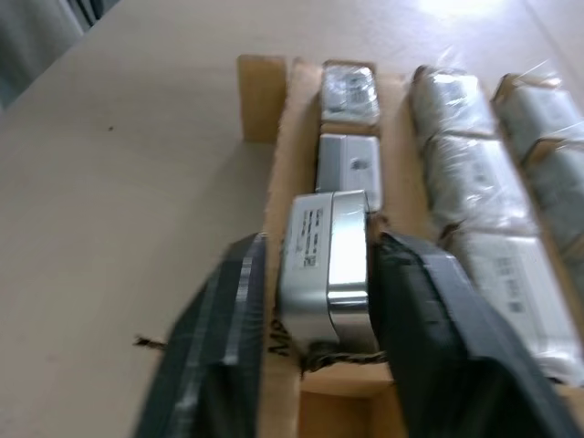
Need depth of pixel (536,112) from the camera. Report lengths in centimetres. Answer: 15.9 cm.
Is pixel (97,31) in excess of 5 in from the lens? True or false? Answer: True.
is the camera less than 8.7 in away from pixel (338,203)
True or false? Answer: True.
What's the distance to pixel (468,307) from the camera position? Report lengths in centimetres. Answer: 6.2 cm.
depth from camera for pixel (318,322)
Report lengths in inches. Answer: 3.3 in.
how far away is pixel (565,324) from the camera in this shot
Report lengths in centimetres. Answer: 9.8 cm.
